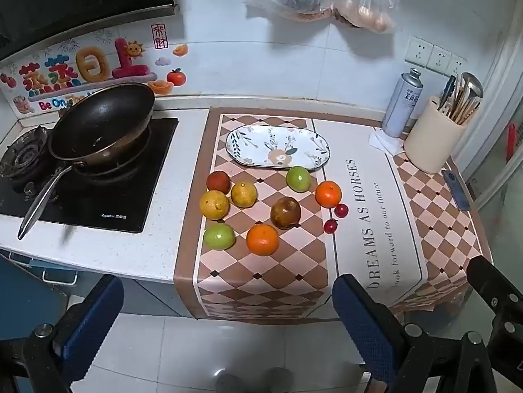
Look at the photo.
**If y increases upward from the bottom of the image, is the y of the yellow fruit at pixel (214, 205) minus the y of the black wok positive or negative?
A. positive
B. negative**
B

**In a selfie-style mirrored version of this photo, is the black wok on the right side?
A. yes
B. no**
A

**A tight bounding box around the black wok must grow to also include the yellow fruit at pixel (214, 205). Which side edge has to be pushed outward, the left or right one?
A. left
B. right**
B

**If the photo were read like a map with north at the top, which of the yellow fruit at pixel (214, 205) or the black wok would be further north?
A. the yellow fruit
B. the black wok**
B

